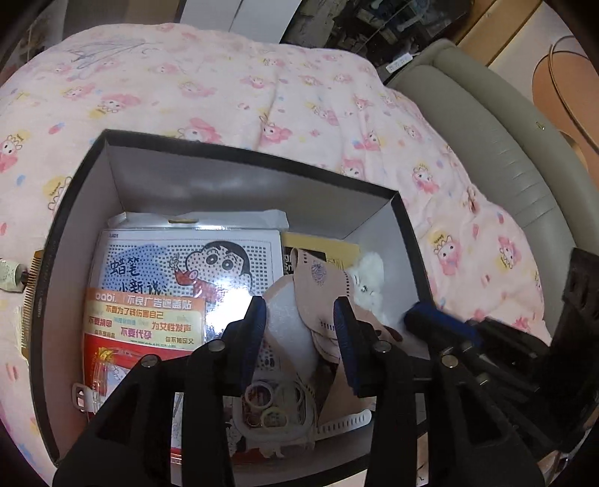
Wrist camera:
Camera distance of the spot at pixel x=152, y=155? Round it. Tell me briefly. I'd say 15 cm.
Let me know the depth of the spot at pixel x=398, y=233. Round it. Tell me briefly. About 22 cm.
how far away is the spot at pixel x=218, y=155 from the spot at pixel x=385, y=354
Round it. Tell me briefly. approx 17 cm
Is it the case that the spot at pixel x=209, y=205 lies farther from the camera than the spot at pixel x=218, y=155? Return a boolean. true
Can you tell me which is farther away, the spot at pixel x=385, y=354 or the spot at pixel x=454, y=90? Tell me briefly. That's the spot at pixel x=454, y=90.
